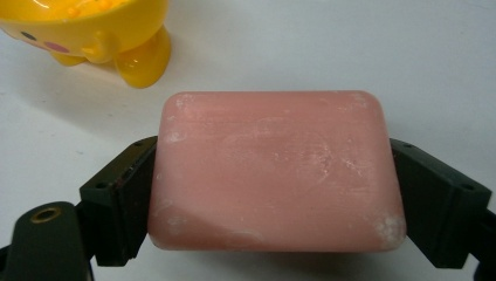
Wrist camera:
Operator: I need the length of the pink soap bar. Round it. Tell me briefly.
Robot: That's around 3 inches.
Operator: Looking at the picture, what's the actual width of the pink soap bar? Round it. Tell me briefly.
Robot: It's about 2 inches across.
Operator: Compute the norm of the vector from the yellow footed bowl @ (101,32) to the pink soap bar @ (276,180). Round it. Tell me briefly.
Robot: Around 4 inches, point to point.
